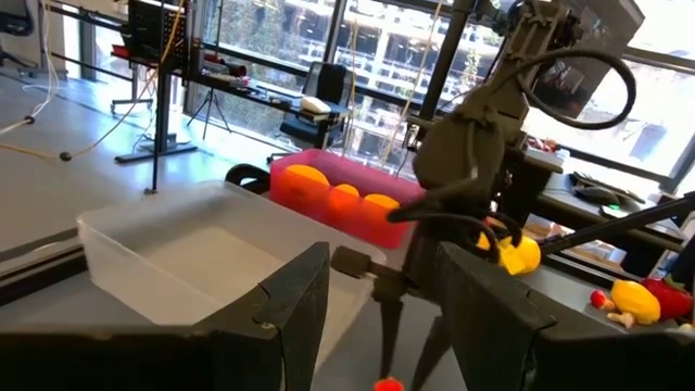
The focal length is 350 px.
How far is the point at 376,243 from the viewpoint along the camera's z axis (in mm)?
560

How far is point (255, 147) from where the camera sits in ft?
11.479

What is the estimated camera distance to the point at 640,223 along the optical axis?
0.596 meters

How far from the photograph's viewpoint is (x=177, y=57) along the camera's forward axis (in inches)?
87.43

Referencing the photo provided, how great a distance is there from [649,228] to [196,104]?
370.5cm

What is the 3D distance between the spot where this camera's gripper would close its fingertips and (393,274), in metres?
0.202

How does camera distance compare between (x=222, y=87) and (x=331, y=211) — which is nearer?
(x=331, y=211)

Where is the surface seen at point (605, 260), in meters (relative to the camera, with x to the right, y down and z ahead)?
(0.528, 0.127, 0.723)

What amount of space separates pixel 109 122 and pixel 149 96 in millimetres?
458

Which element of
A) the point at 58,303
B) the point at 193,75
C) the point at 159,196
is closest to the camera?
the point at 58,303

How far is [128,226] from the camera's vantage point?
1.208 feet

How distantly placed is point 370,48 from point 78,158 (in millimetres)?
2470

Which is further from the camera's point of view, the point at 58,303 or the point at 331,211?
the point at 331,211

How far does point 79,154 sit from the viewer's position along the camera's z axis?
253.7cm

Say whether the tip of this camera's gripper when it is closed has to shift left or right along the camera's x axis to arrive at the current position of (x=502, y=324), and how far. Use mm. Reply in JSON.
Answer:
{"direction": "right", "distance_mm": 18}

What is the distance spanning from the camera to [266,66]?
3383 mm

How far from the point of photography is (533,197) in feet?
3.056

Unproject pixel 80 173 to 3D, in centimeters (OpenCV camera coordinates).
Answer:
(-177.9, -16.9, 229.5)

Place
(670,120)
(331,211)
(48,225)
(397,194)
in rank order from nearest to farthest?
(331,211) < (397,194) < (48,225) < (670,120)

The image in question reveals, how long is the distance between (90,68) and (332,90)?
2577mm

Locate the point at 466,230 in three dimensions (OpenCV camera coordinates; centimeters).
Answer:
(9.2, 2.5, 27.8)

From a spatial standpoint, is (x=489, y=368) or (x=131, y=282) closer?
(x=489, y=368)

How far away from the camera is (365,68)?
126.58 inches

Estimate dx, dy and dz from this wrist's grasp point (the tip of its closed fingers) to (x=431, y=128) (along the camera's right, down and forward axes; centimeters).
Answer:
(5.1, -7.2, 15.8)

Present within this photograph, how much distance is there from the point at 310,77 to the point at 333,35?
438 mm

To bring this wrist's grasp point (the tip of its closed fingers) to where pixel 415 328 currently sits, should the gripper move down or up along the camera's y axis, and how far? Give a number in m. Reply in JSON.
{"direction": "down", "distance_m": 0.128}

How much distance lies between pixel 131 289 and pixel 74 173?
255.5 cm
